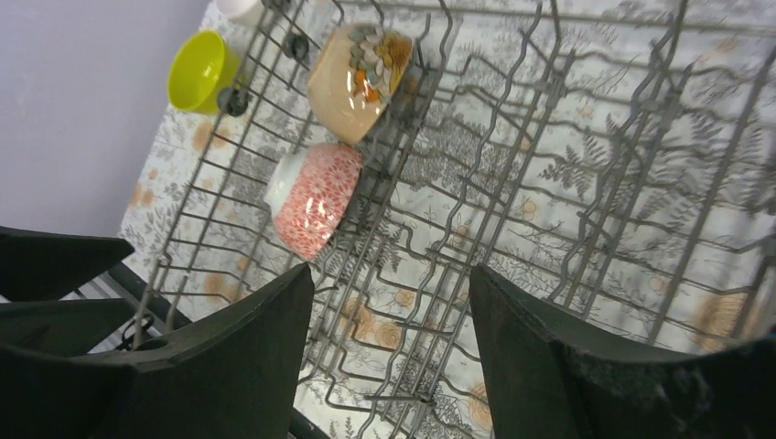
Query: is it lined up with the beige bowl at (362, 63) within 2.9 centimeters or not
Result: No
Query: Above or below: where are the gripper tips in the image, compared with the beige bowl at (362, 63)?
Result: Below
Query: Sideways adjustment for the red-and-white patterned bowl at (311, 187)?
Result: Left 6.5 centimeters
